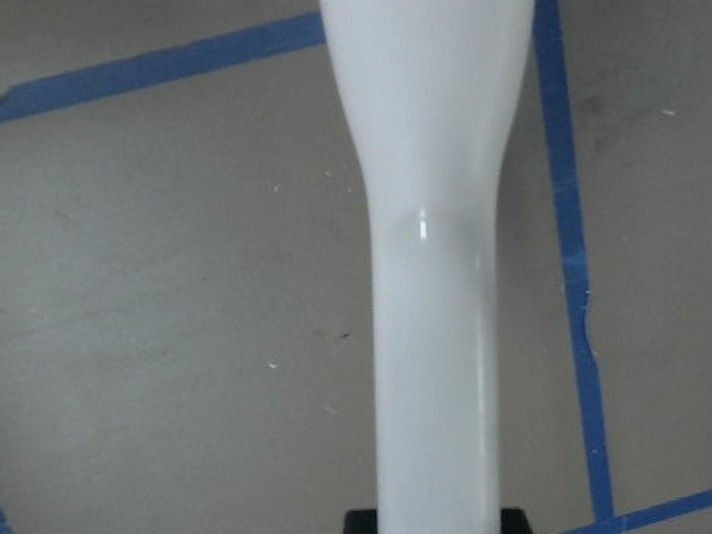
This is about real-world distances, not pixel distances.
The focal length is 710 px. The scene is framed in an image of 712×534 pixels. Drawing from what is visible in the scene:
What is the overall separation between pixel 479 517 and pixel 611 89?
17.6cm

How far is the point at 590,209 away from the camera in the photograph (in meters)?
0.265

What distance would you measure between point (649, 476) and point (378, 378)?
0.758ft

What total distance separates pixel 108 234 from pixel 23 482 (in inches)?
4.27

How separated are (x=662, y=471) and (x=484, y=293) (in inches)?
9.17

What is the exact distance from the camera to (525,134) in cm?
25.3

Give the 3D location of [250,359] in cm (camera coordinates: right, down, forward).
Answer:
(-4.0, 3.5, 27.0)

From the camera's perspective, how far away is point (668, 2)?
0.797 feet

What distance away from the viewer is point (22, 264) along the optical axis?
24.8 cm

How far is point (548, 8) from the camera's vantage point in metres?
0.239

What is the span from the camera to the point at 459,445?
0.418 ft

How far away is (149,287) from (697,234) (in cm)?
20.8

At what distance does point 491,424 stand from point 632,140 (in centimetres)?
16.6

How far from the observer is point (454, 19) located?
0.120 meters

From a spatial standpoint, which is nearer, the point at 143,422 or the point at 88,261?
the point at 88,261

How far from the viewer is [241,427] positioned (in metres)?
0.279

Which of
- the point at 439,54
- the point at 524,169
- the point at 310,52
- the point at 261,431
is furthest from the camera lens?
the point at 261,431

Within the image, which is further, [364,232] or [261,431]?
[261,431]

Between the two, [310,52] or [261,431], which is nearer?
[310,52]

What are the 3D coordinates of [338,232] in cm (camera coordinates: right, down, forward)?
(-0.6, -1.2, 25.7)

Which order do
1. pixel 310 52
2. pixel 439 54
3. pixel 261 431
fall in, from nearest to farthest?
pixel 439 54 < pixel 310 52 < pixel 261 431

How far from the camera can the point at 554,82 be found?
24.8 cm

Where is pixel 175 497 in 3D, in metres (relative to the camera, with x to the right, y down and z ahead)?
(-0.073, 0.094, 0.287)
